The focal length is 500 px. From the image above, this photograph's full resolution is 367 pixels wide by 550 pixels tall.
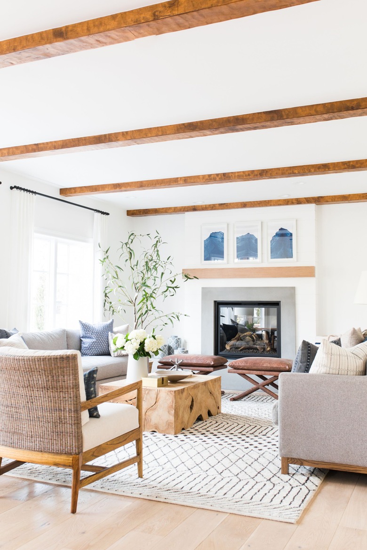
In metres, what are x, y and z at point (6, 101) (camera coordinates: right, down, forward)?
(-1.34, -1.32, 3.76)

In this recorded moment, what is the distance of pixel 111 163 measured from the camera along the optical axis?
541 centimetres

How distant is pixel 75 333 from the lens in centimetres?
616

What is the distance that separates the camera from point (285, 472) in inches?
127

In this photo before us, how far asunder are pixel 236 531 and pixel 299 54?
2.69 metres

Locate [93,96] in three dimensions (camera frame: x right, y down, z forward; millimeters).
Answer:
(-659, -1317, 3648)

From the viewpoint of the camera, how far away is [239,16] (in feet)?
7.69

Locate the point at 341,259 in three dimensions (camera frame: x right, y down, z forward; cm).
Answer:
(223, -22, 697)

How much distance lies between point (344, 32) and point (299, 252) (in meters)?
4.40

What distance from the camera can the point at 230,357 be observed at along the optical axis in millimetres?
7336

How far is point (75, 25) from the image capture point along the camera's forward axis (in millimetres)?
2615

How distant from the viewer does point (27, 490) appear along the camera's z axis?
2.94 m

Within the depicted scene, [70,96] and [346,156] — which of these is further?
[346,156]

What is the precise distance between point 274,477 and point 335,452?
1.38ft

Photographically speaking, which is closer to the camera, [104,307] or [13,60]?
[13,60]

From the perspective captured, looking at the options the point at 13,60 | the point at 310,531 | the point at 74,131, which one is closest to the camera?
the point at 310,531

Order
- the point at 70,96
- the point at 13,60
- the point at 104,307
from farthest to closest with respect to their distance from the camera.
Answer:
the point at 104,307 > the point at 70,96 > the point at 13,60

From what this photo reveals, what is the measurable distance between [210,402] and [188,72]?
3.06 m

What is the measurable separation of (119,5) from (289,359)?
14.5 ft

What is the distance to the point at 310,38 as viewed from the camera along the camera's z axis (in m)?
2.82

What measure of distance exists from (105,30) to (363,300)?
3621 mm

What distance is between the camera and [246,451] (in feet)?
12.3

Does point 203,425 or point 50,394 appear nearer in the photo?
point 50,394
